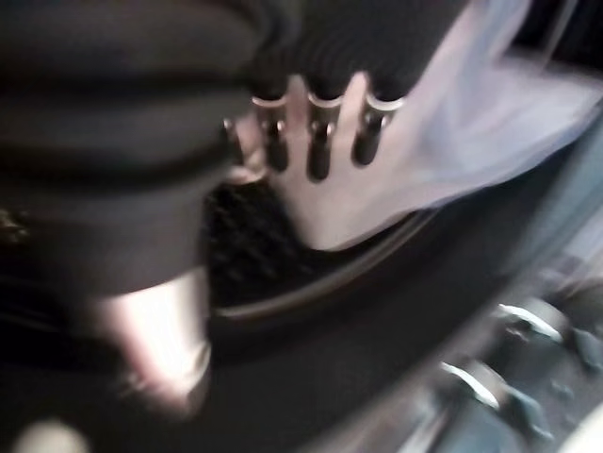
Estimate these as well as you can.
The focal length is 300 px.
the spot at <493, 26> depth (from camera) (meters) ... 0.168
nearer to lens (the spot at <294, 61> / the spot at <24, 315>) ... spot at <294, 61>
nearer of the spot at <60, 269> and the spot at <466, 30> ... spot at <60, 269>
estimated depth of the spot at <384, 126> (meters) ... 0.126
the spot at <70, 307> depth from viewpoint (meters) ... 0.146
